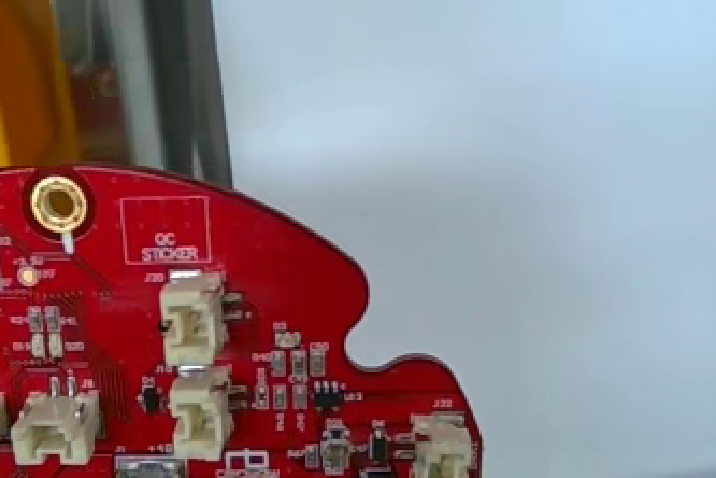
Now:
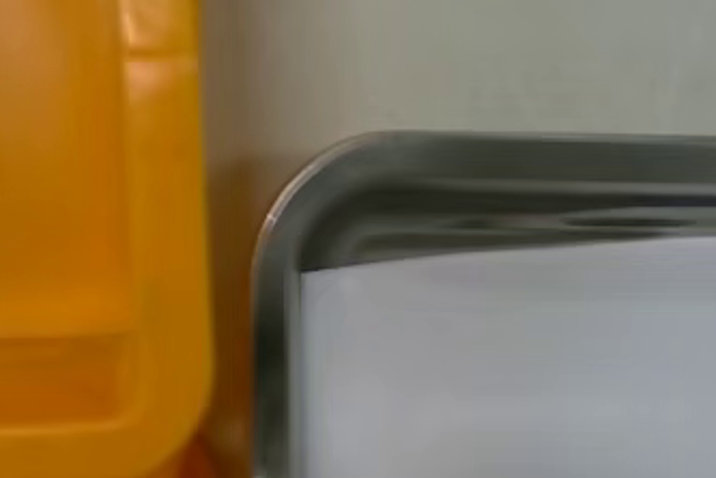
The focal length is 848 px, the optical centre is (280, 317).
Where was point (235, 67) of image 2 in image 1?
out of view
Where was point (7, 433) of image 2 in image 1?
out of view
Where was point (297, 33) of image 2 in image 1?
out of view
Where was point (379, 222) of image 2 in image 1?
out of view
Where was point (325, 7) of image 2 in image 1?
out of view
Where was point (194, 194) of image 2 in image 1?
out of view
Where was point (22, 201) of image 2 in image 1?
out of view
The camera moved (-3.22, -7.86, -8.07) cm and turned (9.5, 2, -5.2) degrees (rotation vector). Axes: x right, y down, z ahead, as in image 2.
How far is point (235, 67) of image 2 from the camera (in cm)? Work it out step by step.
In image 1: out of view, so can't triangulate
Depth ~ 23.8 cm
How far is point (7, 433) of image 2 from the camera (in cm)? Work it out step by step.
In image 1: out of view, so can't triangulate
Depth ~ 18.6 cm
